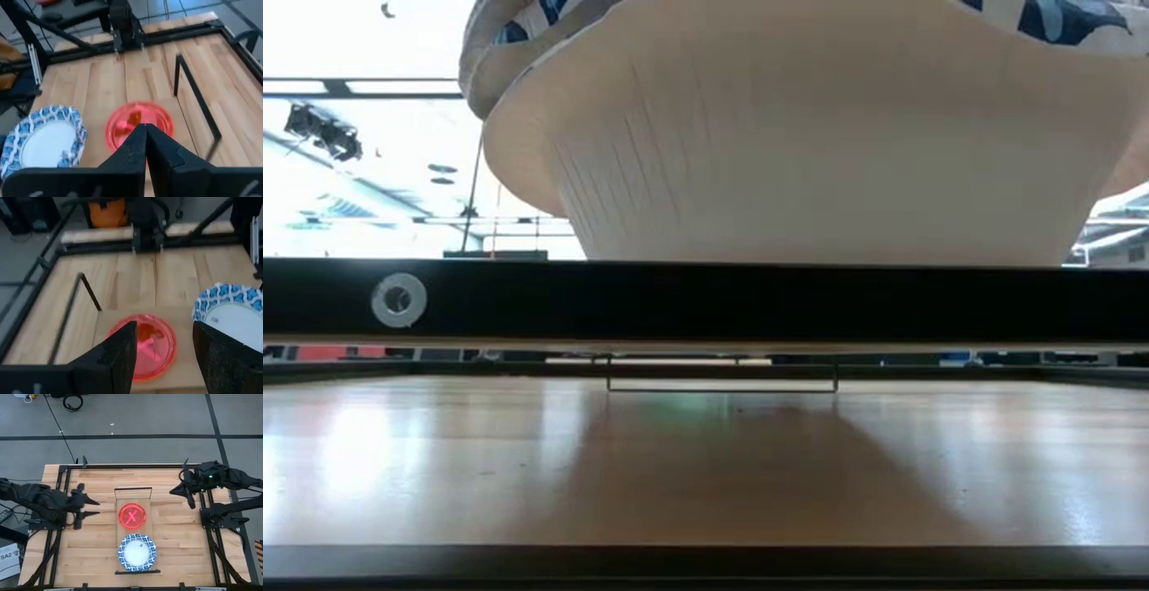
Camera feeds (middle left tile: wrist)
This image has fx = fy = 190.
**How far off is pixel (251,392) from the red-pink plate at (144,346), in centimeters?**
Approx. 37.0 cm.

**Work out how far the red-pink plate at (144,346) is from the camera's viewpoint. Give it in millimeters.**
Approx. 413 mm.

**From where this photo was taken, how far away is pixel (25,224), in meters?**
Approx. 3.120 m.

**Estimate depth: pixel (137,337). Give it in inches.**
Approx. 17.0 in.

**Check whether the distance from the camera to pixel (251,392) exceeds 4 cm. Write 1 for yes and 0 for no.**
1

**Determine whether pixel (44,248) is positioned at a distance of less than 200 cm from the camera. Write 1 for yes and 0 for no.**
0

